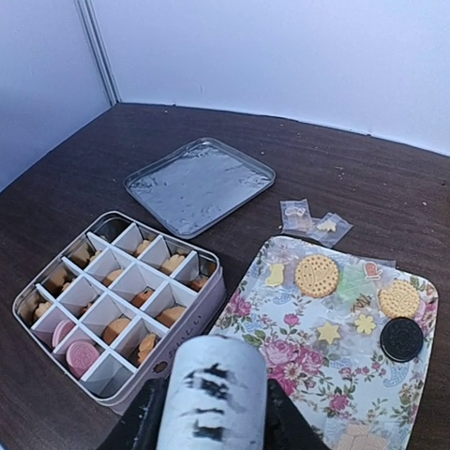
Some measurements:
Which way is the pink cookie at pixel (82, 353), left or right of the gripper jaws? Left
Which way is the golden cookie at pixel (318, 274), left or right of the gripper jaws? Right
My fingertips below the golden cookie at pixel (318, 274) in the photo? Yes
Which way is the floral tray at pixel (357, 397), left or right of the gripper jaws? Right
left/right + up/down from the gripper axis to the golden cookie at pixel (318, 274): Right 0.115m, then down 0.092m
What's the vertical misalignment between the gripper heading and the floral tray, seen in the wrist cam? Down 0.153m
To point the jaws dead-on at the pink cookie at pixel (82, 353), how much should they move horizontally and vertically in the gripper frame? Left 0.124m, then down 0.143m
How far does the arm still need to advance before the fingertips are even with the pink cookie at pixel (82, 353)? Approximately 0.140m
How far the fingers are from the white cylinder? Approximately 0.037m
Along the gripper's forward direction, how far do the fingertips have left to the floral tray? Approximately 0.090m
